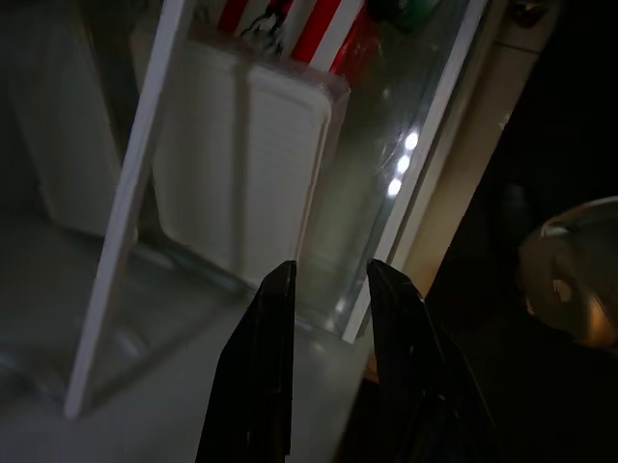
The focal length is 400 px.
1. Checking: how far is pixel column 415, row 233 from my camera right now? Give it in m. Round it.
Roughly 0.40 m.
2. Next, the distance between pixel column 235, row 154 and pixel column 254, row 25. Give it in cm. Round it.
Roughly 10 cm.
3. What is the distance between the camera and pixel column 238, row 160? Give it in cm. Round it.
Roughly 31 cm.
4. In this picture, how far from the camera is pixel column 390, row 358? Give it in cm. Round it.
Roughly 8 cm.
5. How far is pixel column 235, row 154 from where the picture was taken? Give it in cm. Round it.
Roughly 31 cm.
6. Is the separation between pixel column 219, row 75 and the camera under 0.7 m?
Yep.
